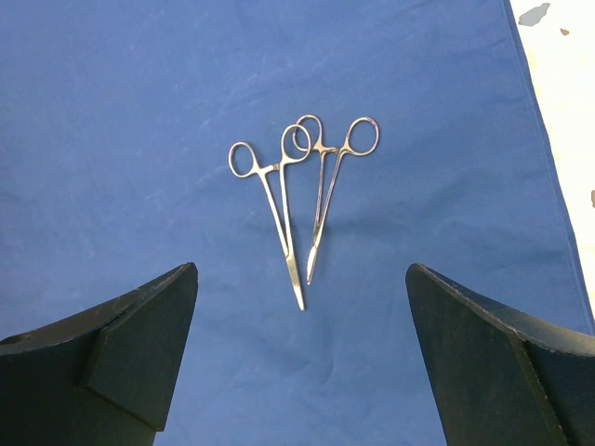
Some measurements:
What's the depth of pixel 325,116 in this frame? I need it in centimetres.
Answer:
27.3cm
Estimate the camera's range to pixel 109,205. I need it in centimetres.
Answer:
33.5cm
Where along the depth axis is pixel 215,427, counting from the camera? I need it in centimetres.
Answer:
30.9cm
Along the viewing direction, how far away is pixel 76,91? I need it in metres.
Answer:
0.344m
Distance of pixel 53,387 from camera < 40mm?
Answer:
Nope
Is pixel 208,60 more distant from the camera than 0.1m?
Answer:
Yep
